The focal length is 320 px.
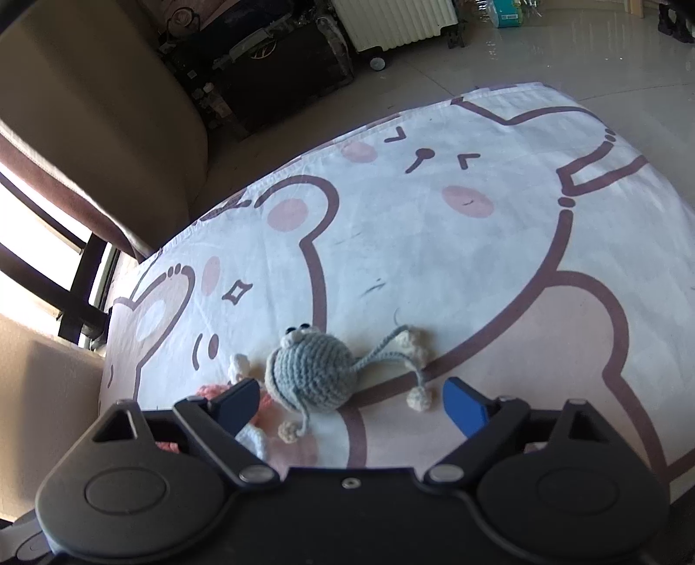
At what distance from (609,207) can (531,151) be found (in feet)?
0.29

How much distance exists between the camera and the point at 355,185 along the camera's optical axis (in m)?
0.29

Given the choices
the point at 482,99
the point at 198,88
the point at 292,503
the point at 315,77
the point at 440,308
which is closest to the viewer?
the point at 292,503

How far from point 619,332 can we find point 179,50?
4.082 ft

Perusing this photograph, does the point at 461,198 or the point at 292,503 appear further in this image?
the point at 461,198

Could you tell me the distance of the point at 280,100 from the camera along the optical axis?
784mm

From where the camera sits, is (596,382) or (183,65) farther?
(183,65)

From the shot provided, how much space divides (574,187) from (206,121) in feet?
3.72

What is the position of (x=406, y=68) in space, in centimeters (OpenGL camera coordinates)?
(15.4, 67.9, -75.2)

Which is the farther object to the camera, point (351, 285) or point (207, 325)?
point (207, 325)

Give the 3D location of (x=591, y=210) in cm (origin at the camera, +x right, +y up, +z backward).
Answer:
(18.0, 6.9, -18.8)

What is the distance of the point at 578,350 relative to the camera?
0.15 meters

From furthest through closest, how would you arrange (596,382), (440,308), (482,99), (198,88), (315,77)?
(198,88), (315,77), (482,99), (440,308), (596,382)

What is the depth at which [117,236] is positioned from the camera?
0.44m

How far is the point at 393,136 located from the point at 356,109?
20.26 inches

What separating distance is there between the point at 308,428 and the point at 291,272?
0.13m

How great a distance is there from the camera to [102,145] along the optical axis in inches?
15.54

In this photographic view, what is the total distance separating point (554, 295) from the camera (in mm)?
175

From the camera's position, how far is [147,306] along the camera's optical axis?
0.35 m

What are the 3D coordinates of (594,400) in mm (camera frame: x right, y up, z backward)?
(135, -56, -137)

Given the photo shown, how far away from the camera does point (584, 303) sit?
16.4cm

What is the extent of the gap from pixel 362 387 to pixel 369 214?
147 mm

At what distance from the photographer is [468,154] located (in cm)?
25.9
